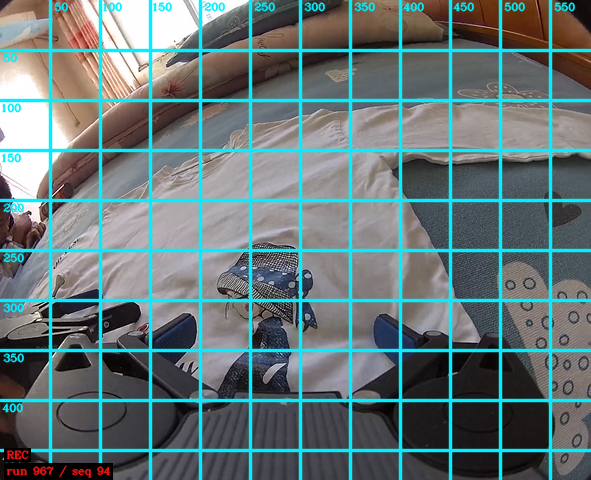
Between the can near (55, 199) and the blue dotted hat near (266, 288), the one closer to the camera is the blue dotted hat.
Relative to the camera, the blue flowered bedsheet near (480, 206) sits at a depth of 16.1 centimeters.
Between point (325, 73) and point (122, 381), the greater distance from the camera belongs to point (325, 73).
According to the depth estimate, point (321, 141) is 29.6 centimeters from the camera.
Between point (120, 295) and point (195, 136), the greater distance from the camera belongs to point (195, 136).
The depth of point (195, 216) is 29.2 centimeters.
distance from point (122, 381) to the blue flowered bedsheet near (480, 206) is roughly 22.1 centimeters
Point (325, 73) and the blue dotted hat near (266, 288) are 59.9 centimeters apart.
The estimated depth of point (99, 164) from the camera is 91.2 centimeters.
